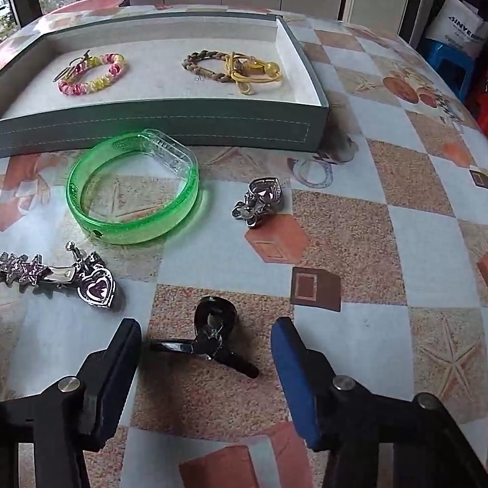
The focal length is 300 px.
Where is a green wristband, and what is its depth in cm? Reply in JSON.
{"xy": [178, 159], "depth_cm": 16.0}
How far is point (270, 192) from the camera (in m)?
0.158
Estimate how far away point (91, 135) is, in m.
0.177
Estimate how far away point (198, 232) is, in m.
0.153
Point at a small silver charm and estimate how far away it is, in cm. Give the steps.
Position in the image: (260, 201)
Opposite edges: (246, 192), (275, 210)
Span in pixels = √((275 - 246)² + (210 - 192)²) = 34 px
Real span ≈ 1.8 cm
Depth = focal length · real span / span in pixels = 300 · 1.8 / 34 = 15.9 cm
